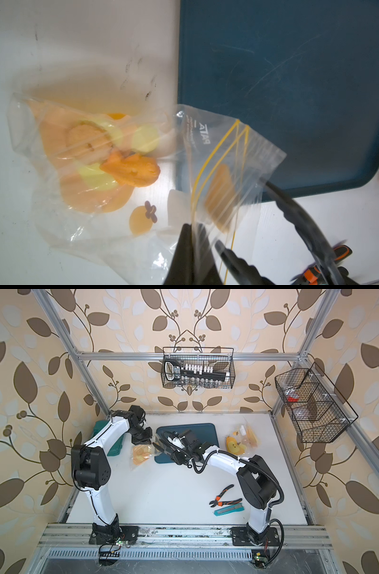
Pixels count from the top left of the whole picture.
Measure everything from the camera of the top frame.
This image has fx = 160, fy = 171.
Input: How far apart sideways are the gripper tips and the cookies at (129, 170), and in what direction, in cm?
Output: Left by 6.6 centimeters.
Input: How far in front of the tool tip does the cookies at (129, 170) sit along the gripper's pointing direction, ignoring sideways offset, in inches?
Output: 2.8 inches.
